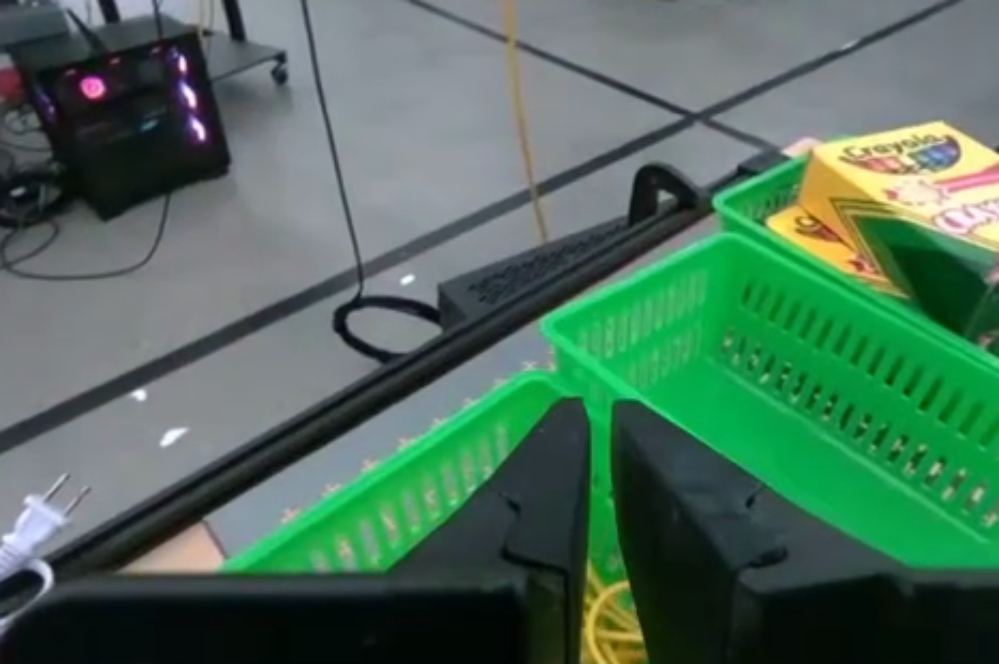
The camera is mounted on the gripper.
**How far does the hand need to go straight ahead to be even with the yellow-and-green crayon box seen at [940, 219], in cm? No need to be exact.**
15 cm.

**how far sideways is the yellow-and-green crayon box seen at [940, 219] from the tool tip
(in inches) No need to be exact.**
Right 5 in.

